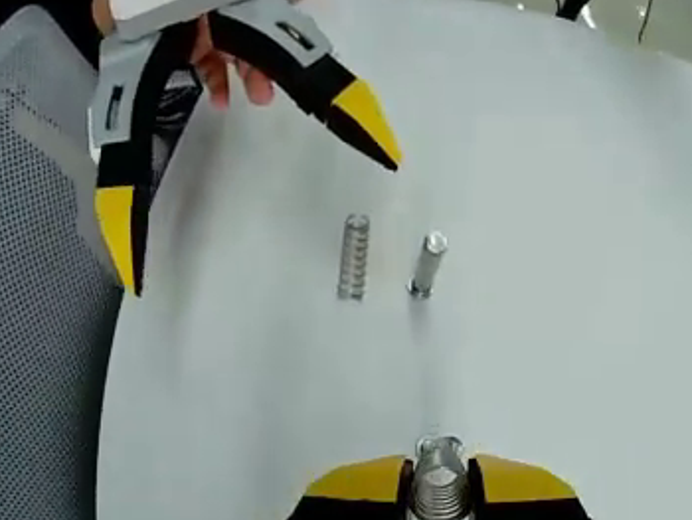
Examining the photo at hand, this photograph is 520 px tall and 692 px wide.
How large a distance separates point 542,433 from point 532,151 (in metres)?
0.213

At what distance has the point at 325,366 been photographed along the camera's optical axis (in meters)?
0.230

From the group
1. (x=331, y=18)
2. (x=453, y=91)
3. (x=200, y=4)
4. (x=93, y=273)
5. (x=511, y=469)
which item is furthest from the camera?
(x=331, y=18)

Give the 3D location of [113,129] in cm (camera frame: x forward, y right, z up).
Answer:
(16.9, -11.2, 6.1)

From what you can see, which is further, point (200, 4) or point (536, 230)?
point (536, 230)

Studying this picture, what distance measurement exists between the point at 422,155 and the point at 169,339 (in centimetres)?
21.4

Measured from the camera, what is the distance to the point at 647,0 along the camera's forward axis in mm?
1846

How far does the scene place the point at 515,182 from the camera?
11.17 inches

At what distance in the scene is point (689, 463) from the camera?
0.182 metres

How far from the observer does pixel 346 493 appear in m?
0.086

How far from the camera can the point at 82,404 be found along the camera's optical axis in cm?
23.9

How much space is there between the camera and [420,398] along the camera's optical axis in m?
0.219

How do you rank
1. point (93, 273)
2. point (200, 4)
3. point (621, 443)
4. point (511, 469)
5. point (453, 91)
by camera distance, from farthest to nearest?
point (453, 91) > point (93, 273) > point (621, 443) > point (200, 4) > point (511, 469)

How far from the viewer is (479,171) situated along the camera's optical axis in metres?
0.289

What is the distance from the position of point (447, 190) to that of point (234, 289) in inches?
6.17

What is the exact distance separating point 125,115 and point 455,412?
228mm

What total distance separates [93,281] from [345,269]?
184 millimetres

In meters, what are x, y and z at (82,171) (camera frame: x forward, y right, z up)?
(0.252, -0.192, 0.064)

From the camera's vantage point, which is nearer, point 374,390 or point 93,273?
point 374,390

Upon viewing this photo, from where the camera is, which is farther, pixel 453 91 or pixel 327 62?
pixel 453 91

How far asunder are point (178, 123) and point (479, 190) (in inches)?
9.93

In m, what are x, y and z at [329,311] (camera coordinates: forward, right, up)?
(0.245, -0.010, -0.030)

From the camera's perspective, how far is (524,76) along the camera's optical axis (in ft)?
1.122
